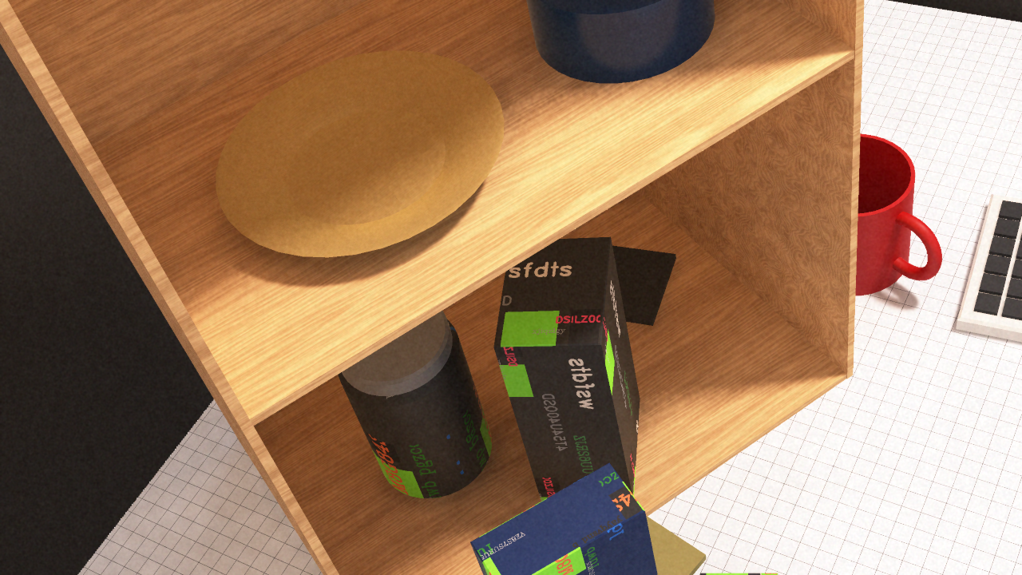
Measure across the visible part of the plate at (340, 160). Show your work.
Real span ≈ 15.9 cm
Endpoints: (220, 203), (500, 104)
Span in the image = sqrt((500 - 220)^2 + (203 - 104)^2) = 297 px
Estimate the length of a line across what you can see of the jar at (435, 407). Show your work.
Real span ≈ 8.0 cm
Endpoints: (367, 439), (475, 389)
Span in the image = sqrt((475 - 367)^2 + (439 - 389)^2) = 119 px
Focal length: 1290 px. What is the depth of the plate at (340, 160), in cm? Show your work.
Distance = focal length * real span / span in the image = 1290 * 15.9 / 297 = 69.1 cm
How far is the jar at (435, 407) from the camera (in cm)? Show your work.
Distance = focal length * real span / span in the image = 1290 * 8.0 / 119 = 86.7 cm
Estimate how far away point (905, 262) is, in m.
0.95
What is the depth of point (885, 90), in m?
1.11
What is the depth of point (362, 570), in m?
0.88
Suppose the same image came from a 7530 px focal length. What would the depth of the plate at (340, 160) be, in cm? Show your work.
Distance = focal length * real span / span in the image = 7530 * 15.9 / 297 = 403.1 cm
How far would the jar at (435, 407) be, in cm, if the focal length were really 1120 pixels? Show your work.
Distance = focal length * real span / span in the image = 1120 * 8.0 / 119 = 75.3 cm
